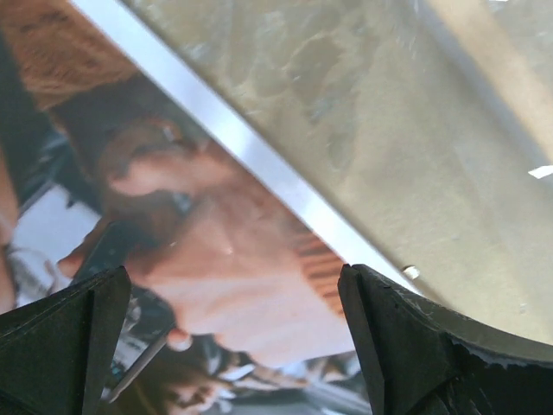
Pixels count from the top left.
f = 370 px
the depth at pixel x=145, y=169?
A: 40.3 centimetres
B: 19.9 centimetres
B
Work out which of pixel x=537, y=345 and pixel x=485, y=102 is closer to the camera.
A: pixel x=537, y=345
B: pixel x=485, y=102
A
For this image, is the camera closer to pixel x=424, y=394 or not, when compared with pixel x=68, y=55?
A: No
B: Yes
B
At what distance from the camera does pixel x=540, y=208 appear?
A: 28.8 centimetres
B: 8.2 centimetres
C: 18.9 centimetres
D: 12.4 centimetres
C
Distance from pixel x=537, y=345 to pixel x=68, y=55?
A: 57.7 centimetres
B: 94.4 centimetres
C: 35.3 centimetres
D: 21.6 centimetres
D
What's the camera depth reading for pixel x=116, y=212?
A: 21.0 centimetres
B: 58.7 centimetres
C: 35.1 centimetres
A
